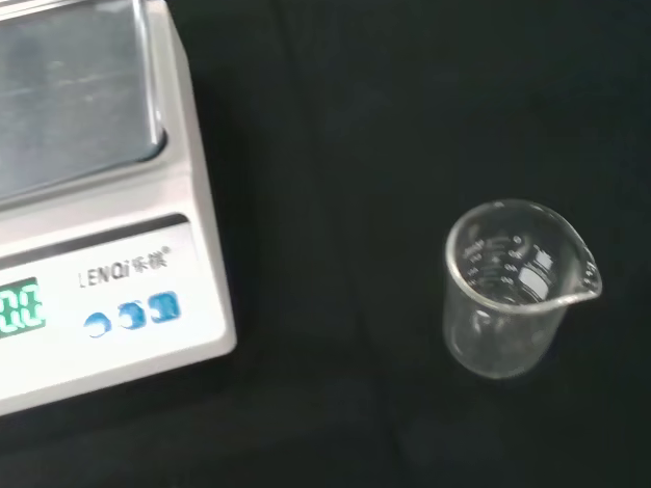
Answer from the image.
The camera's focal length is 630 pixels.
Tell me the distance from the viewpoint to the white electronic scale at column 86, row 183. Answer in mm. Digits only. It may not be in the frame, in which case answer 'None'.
316

